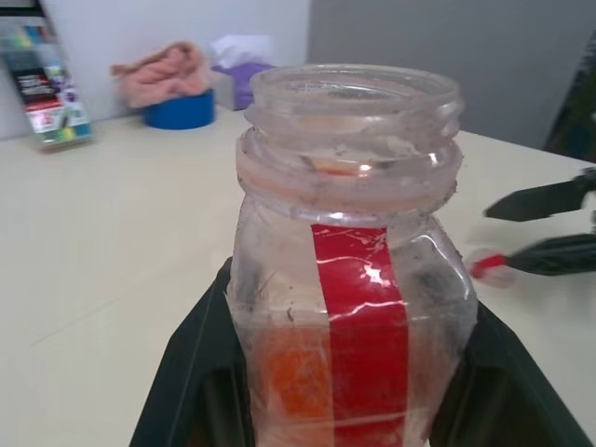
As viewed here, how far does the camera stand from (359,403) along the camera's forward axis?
6.1 centimetres

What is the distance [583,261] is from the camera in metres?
0.222

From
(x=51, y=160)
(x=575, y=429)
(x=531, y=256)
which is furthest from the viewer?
(x=51, y=160)

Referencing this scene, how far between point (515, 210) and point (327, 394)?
29.4cm

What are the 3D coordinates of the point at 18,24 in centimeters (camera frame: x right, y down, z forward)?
(-35.1, -25.4, 45.7)

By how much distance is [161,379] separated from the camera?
0.059 meters

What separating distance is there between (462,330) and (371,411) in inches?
0.81

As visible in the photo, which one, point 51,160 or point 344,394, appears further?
point 51,160

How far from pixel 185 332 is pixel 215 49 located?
69.9 centimetres

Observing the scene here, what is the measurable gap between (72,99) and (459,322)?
22.61 inches

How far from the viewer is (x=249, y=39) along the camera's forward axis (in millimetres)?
682

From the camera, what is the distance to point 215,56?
0.673m

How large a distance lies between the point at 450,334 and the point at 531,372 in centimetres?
1.5

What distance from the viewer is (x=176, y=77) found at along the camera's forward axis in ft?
1.861

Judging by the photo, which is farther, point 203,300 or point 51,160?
point 51,160

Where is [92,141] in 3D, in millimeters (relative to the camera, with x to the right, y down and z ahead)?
(-297, -124, 528)

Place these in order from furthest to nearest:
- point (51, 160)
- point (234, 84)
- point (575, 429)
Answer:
point (234, 84)
point (51, 160)
point (575, 429)

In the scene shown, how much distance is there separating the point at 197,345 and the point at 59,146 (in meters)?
0.553

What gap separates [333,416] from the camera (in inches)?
2.45

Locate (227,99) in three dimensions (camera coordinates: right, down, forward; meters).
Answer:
(-0.131, -0.237, 0.684)

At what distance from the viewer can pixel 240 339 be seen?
0.063 metres

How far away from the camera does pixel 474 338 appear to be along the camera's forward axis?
64 millimetres
